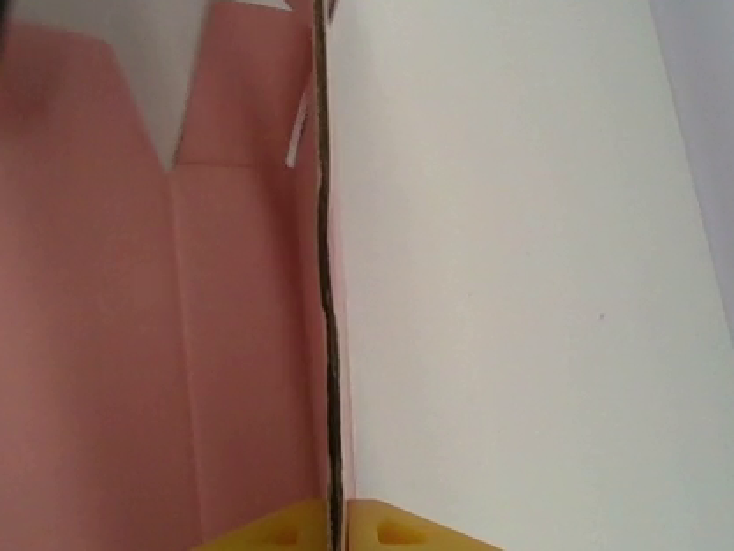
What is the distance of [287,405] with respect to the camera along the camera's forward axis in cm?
20.2

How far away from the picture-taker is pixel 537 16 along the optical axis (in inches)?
14.03

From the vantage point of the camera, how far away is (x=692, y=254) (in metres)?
0.446

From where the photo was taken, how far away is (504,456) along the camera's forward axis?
27.6 centimetres

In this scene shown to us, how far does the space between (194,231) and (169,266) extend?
1.3cm

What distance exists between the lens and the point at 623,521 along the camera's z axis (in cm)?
33.3

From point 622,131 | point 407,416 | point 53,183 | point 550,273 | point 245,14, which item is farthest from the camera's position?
point 622,131

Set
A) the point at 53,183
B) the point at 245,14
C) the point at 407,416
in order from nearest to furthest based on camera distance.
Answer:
the point at 53,183, the point at 245,14, the point at 407,416

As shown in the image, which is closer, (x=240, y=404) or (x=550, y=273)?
(x=240, y=404)

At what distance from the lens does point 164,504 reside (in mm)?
172

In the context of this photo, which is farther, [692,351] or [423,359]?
[692,351]

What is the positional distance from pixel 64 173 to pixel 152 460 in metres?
0.076

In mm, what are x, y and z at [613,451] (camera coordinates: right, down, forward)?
(118, 84, 336)

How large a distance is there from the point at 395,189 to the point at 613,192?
0.177m

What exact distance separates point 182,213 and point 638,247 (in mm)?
286

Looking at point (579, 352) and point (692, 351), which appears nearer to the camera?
point (579, 352)

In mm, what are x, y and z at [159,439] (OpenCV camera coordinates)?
(-53, 42, 174)

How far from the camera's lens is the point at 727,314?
49.8 centimetres

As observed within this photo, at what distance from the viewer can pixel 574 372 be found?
0.324 meters

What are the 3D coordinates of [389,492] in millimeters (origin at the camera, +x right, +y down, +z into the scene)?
(7, 72, 230)

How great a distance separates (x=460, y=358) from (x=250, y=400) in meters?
0.101

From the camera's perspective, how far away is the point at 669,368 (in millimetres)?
394

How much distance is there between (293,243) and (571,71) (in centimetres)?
22.9
